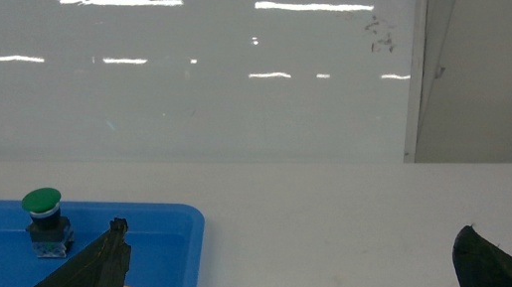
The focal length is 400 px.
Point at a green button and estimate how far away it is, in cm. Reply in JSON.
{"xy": [43, 204], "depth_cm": 41.2}
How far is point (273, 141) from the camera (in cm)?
66.4
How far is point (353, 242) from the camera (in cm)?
49.7
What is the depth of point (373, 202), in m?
0.57
